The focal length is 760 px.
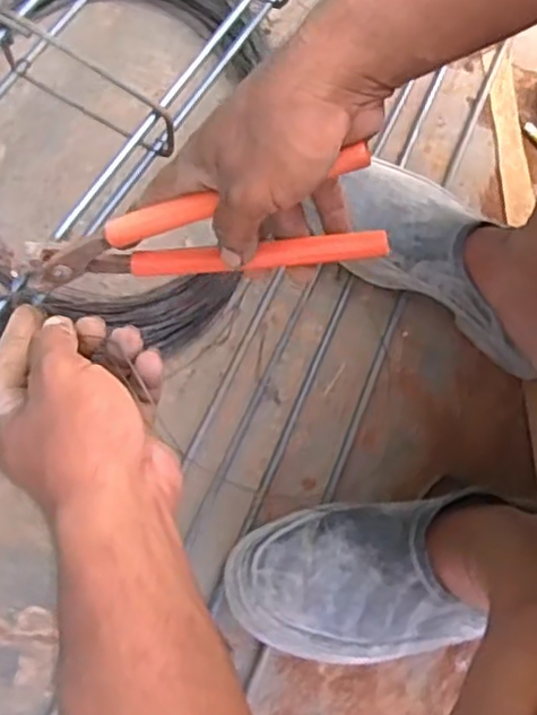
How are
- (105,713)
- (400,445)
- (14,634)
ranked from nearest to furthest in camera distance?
1. (105,713)
2. (14,634)
3. (400,445)

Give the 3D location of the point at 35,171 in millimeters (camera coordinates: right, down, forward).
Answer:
(-225, -181, 707)

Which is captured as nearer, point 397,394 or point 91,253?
point 91,253

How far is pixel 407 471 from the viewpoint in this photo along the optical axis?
70.0 centimetres

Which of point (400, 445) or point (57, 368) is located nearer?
point (57, 368)

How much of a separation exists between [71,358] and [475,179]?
49.9cm

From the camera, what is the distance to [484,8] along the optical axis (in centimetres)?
32.8

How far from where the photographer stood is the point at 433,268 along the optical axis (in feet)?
2.072

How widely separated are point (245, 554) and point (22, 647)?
0.645 feet

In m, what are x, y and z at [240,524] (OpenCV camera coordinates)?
(-0.024, 0.135, 0.655)

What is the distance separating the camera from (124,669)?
11.60 inches

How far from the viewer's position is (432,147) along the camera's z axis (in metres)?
0.731

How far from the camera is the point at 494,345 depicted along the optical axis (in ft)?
2.186

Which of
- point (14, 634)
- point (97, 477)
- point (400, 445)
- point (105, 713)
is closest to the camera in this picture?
point (105, 713)

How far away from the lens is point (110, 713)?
285 mm

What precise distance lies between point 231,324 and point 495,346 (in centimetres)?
23.3

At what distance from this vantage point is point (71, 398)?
14.23 inches

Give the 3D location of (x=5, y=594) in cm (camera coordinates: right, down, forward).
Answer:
(-21.3, 18.7, 63.7)

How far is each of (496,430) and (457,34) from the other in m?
0.437

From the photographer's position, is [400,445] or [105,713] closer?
[105,713]

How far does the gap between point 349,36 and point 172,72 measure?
0.446 meters

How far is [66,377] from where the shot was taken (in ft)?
1.210

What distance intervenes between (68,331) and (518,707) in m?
0.271
